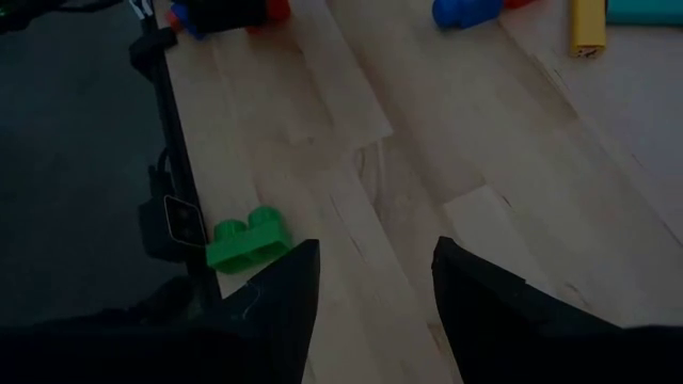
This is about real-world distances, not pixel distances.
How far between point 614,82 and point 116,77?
520mm

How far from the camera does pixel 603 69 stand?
11.52 inches

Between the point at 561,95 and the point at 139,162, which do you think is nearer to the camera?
the point at 561,95

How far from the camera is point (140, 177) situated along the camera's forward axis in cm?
35.4

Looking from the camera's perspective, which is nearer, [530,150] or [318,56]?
[530,150]

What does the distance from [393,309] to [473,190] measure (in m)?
0.115

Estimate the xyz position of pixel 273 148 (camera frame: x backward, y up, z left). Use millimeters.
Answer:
(-335, 43, 69)

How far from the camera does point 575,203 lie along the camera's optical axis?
0.858 feet

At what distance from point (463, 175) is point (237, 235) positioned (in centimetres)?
19.1

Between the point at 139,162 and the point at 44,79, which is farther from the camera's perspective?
the point at 44,79

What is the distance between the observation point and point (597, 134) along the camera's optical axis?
27.5 centimetres

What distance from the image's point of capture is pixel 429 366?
246mm

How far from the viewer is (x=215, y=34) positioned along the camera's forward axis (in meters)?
0.405

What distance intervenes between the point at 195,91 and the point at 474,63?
0.292 metres

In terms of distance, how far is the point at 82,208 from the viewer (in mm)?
357

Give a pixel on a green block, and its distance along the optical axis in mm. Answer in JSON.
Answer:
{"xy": [244, 240], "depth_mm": 274}

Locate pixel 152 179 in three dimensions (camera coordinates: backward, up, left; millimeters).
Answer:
(-303, 12, 170)

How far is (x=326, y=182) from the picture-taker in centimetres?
31.1
